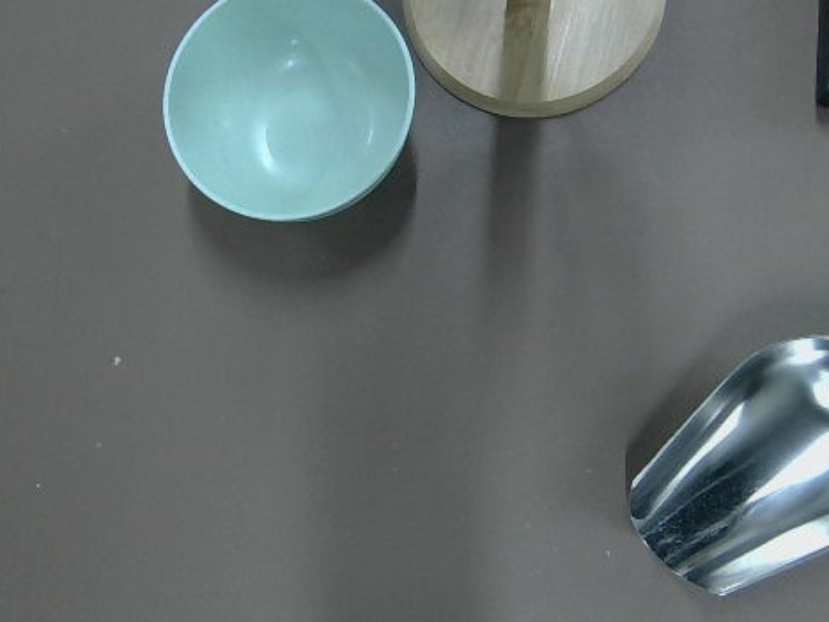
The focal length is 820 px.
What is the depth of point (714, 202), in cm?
45.2
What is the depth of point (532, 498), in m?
0.441
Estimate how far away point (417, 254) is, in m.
0.467
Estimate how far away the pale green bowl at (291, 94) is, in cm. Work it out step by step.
True size ~ 13.3 cm
Edge pixels: (163, 98), (413, 98)
Size in the image = 413 - 163 = 250 px
Depth = focal length * true size / size in the image = 820 * 13.3 / 250 = 43.6 cm
